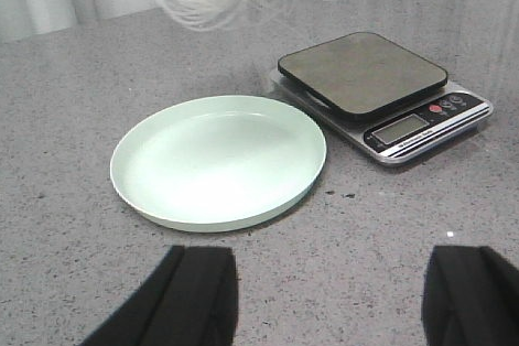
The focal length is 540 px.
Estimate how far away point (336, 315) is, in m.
0.359
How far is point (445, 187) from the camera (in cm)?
46.2
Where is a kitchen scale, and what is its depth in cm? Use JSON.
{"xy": [391, 103], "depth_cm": 50.6}
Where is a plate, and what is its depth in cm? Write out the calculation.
Pixel: (223, 162)
Endpoints: (110, 172), (325, 154)
Apparent span = √((325 − 110)² + (172 − 154)²) = 216 px
Actual span ≈ 17.8 cm
Depth = focal length × actual span / apparent span = 540 × 17.8 / 216 = 44.5 cm
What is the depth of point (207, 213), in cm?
42.6
